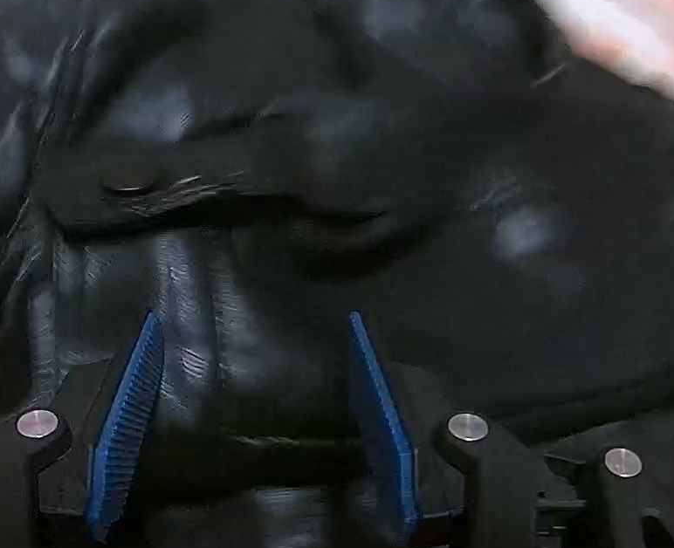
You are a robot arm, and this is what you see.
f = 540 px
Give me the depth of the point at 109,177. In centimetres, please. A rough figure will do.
It's 14 cm away.
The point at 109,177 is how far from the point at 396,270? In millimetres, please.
Roughly 97 mm.
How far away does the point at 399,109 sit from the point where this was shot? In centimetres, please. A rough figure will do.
That's 20 cm.
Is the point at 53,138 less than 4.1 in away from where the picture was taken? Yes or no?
No.
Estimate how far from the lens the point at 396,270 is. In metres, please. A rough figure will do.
Close to 0.18 m.
